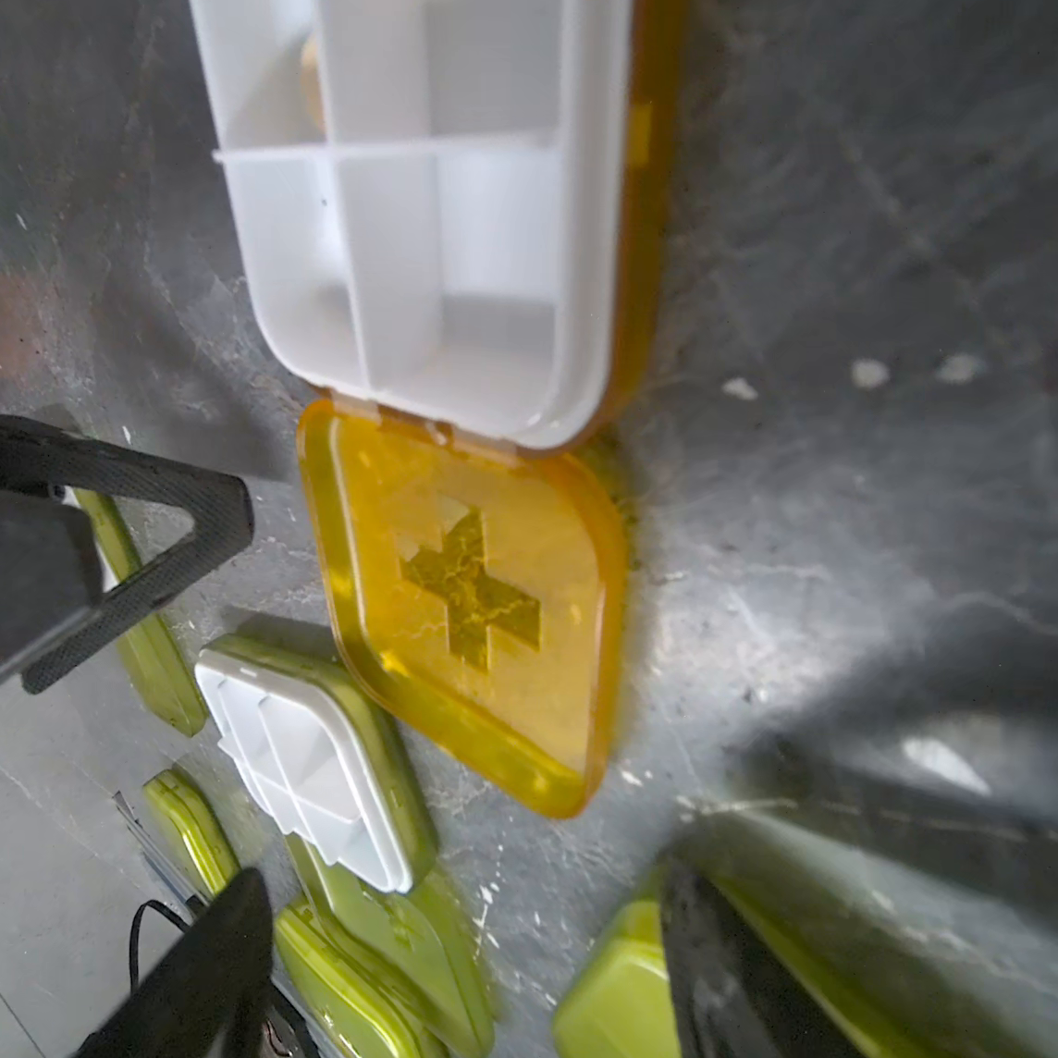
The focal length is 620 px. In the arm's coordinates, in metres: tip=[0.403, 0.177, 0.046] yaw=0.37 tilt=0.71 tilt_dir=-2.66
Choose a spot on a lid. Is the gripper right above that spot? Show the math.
Lid: at (409, 931)
Where the gripper would land: (595, 762)
Gap right in the picture ~ -0.062 m
Gap up in the picture ~ -0.128 m
Picture right, in the arm's axes = (cos(yaw), sin(yaw)) = (cos(0.37), sin(0.37)) = (0.932, 0.362)
Picture up, in the arm's axes = (-sin(yaw), cos(yaw)) = (-0.362, 0.932)
Move = gap right * picture right + gap up * picture up = -0.062 * (0.932, 0.362) + (-0.128) * (-0.362, 0.932) = (-0.011, -0.142) m
New position = tip + move = (0.403, 0.177) + (-0.011, -0.142) = (0.392, 0.035) m
Length of the move = sqrt((-0.011)**2 + (-0.142)**2) = 0.142 m
Lined up (within 0.02 m)? 0.142 >= 0.02, so no
